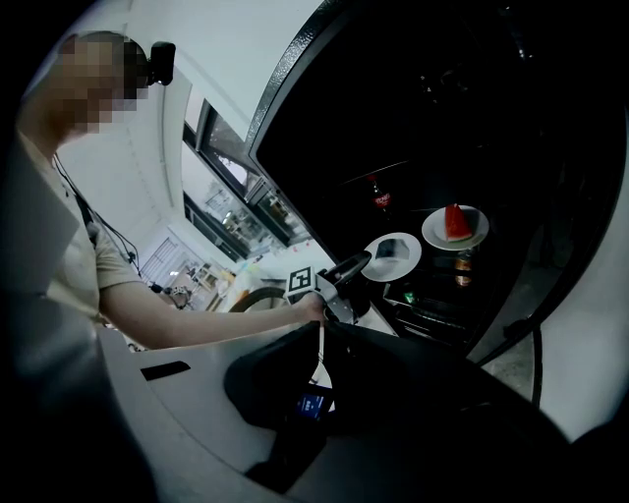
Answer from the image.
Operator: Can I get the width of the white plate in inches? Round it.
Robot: 4 inches
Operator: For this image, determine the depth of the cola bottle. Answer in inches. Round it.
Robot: 15 inches
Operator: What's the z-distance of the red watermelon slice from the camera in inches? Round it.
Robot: 9 inches
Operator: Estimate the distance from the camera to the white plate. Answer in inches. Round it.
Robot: 12 inches
